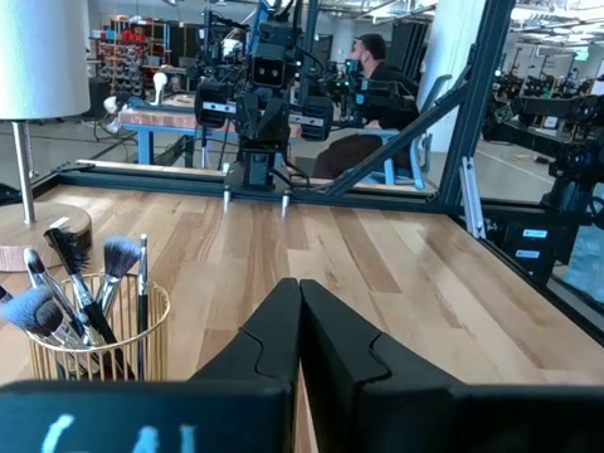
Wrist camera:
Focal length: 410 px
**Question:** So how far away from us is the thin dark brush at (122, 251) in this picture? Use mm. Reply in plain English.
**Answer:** The depth of the thin dark brush at (122, 251) is 250 mm.

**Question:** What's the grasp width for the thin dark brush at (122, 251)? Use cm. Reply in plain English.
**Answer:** Edge to edge, the thin dark brush at (122, 251) spans 2.2 cm.

